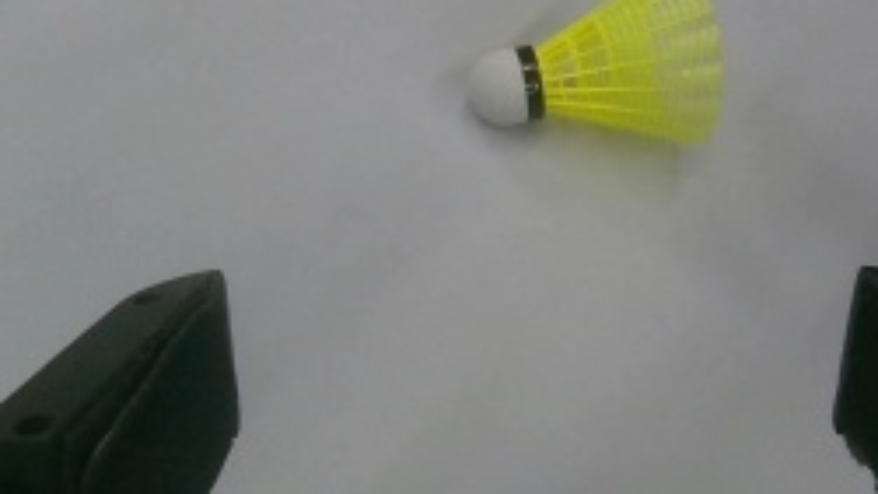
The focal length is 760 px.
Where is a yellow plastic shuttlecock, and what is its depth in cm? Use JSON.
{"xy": [624, 75], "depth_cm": 25.7}
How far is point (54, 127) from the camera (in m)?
0.233
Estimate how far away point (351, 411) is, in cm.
21.6
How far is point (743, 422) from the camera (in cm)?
24.7
